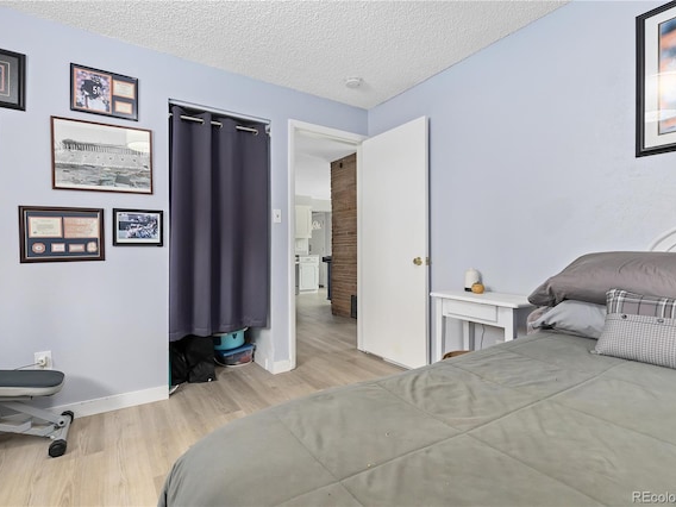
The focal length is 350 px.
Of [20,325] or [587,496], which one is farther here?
[20,325]

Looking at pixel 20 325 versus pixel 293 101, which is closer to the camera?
pixel 20 325

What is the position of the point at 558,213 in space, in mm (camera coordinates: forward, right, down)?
(2175, 1348, -244)

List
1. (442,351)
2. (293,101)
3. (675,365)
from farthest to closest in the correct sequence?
(293,101) > (442,351) > (675,365)

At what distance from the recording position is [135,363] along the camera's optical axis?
240 cm

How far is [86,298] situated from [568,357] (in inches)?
105

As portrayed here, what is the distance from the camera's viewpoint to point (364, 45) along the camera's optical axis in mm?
2454

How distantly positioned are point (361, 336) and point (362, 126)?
2184 millimetres

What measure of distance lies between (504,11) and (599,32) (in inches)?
21.0

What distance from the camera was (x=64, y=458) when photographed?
1.75 meters

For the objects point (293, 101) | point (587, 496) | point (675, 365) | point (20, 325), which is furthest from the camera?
point (293, 101)

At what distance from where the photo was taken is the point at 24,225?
2.04m

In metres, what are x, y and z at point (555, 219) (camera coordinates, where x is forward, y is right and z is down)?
(2.19, 1.34, -0.21)

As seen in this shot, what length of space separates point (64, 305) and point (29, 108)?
1215 millimetres

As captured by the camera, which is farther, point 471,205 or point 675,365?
point 471,205

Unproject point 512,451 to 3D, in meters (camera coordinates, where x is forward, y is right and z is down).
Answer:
(0.73, 0.36, 0.41)

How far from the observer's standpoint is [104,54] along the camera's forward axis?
2.29m

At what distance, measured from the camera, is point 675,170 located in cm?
174

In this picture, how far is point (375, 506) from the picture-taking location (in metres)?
0.57

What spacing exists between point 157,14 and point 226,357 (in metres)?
2.62

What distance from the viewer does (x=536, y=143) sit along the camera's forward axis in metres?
2.29

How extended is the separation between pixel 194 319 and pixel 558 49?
3.11m

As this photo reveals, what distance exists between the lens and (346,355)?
140 inches
